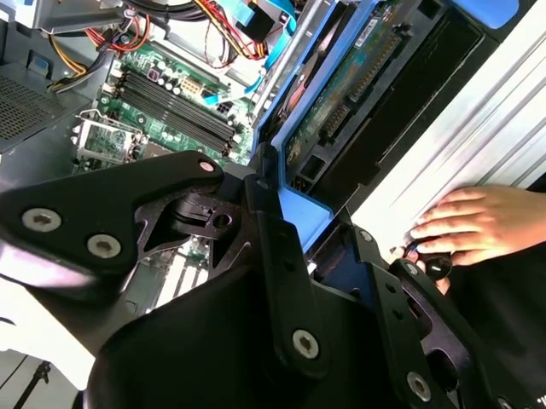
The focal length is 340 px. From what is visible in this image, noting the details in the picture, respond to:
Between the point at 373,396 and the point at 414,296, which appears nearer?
the point at 373,396

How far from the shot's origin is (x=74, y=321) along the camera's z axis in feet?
0.21

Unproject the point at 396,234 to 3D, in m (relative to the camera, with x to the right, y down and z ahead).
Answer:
(0.180, 0.046, 0.487)

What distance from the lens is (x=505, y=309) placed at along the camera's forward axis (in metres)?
0.49

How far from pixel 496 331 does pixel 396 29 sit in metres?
0.55

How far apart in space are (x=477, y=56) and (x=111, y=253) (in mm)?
227

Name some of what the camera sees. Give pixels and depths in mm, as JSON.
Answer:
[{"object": "green motherboard", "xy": [171, 98], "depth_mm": 368}]

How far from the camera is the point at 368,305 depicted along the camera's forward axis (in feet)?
0.30

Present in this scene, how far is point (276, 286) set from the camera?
0.246 ft

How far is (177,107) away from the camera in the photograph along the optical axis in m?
0.37

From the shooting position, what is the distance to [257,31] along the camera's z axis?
0.17 metres

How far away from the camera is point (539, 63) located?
1.188ft

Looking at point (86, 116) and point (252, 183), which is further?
point (86, 116)

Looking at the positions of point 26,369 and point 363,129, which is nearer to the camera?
point 363,129

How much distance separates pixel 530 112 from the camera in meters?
0.39

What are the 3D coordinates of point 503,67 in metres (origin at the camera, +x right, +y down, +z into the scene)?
(0.254, -0.148, 0.365)

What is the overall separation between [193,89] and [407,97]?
289 mm

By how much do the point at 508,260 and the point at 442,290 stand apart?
114mm
